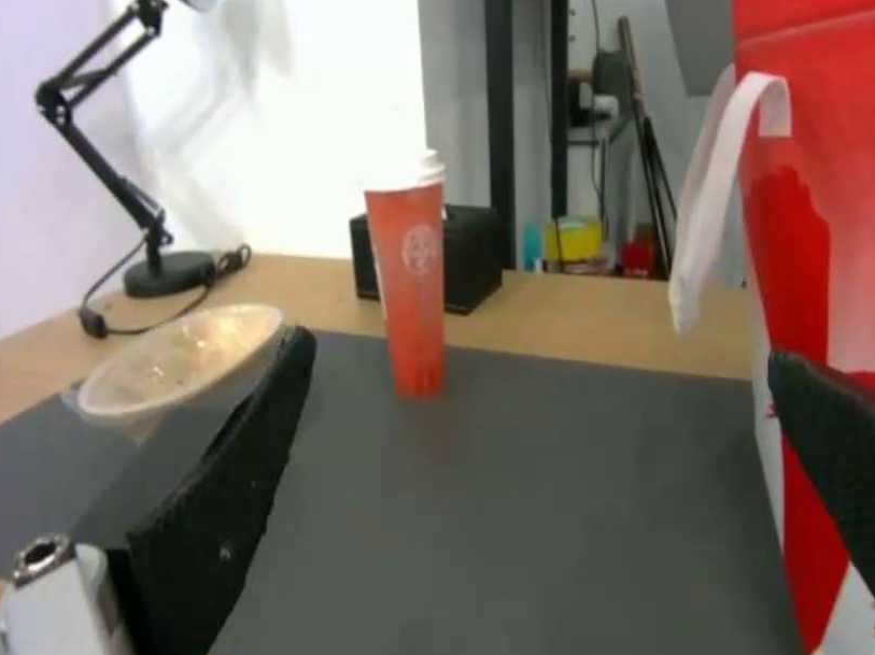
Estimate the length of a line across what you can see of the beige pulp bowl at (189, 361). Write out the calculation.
True size ~ 20.3 cm
Edge pixels: (85, 417), (281, 313)
Size in pixels = sqrt((281 - 85)**2 + (417 - 313)**2) = 222 px
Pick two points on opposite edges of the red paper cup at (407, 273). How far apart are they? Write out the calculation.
True size ~ 6.7 cm
Edge pixels: (377, 274), (443, 272)
Size in pixels = sqrt((443 - 377)**2 + (274 - 272)**2) = 66 px
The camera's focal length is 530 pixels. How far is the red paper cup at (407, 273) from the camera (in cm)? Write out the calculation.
Depth = focal length * true size / size in pixels = 530 * 6.7 / 66 = 53.8 cm
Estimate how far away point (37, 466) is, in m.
0.484
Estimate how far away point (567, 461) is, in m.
0.466
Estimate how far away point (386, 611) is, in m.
0.347
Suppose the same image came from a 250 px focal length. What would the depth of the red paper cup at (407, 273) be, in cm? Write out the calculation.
Depth = focal length * true size / size in pixels = 250 * 6.7 / 66 = 25.4 cm
